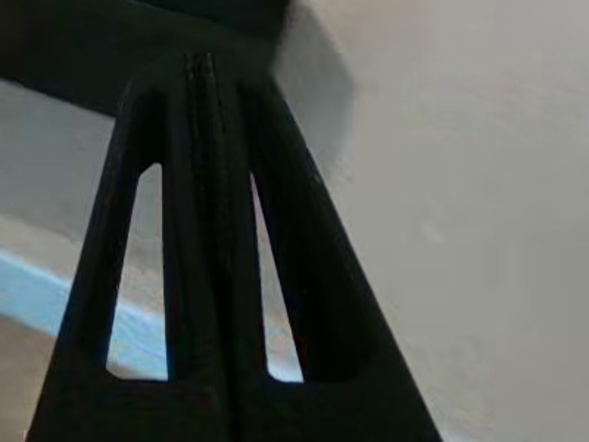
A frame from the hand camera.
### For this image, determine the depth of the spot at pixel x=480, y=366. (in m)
The camera is 0.364 m from the spot at pixel x=480, y=366.

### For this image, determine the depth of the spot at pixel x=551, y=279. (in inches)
The camera is 15.7 in from the spot at pixel x=551, y=279.

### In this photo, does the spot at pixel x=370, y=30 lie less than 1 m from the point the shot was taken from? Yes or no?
yes

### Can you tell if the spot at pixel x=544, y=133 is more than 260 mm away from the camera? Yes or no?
yes

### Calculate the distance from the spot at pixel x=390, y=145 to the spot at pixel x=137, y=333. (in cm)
About 15.3 cm apart.

